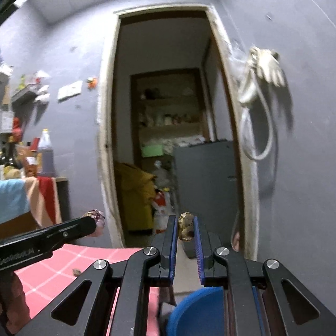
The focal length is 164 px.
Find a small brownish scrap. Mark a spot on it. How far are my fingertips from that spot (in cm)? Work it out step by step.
Where the fingertips would meet: pixel (184, 222), depth ≈ 12.9 cm
Small brownish scrap: pixel (186, 226), depth ≈ 11.5 cm
Forward = object depth - fingertip depth = 11.5 - 12.9 = -1.4 cm
Right of the fingertips ≈ 0.1 cm
Down from the fingertips ≈ -0.1 cm
Straight-line distance = √(forward² + right² + down²) = √((-1.4)² + 0.1² + (-0.1)²) = 1.4 cm
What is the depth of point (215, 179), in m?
1.138
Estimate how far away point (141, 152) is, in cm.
186.9
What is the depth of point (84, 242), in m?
0.726
